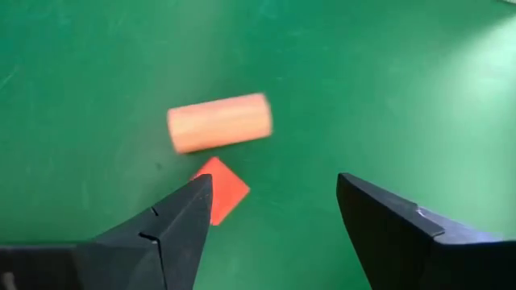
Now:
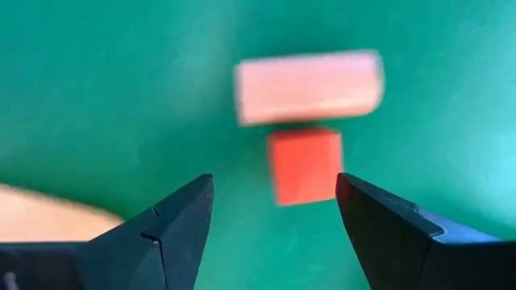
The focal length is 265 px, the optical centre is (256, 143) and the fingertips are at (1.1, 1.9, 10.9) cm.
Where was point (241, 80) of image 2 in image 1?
[172, 118]
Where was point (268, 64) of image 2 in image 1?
[189, 107]
